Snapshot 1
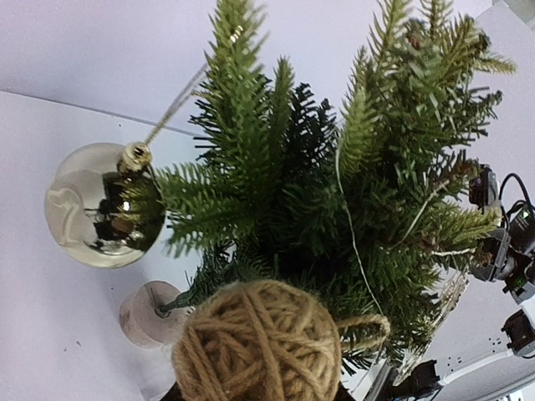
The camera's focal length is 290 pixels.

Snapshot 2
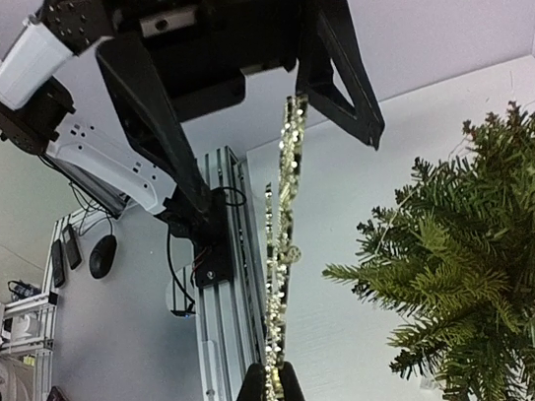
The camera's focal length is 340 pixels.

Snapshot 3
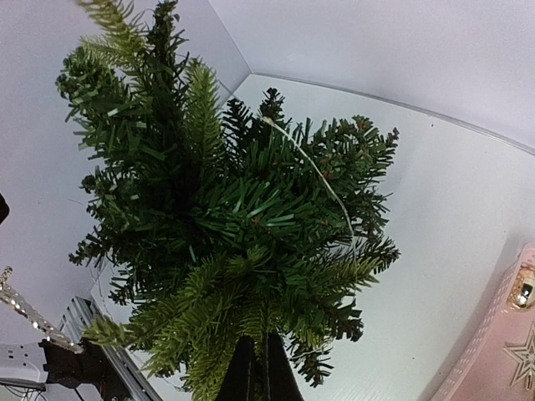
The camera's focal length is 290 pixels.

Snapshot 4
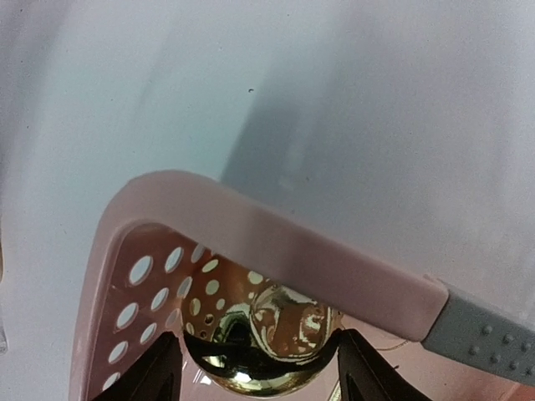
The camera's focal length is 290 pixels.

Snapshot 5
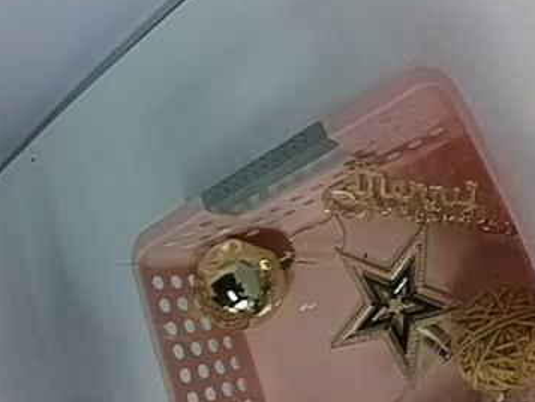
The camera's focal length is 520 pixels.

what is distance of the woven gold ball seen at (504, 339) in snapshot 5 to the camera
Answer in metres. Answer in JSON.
{"estimate_m": 0.221}
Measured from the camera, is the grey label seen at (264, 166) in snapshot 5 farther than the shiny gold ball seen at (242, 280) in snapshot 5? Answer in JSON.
{"estimate": false}
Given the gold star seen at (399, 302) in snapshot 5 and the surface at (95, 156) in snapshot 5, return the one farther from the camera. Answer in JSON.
{"estimate": "surface at (95, 156) in snapshot 5"}
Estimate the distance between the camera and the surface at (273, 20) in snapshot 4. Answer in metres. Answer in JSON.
{"estimate_m": 0.123}
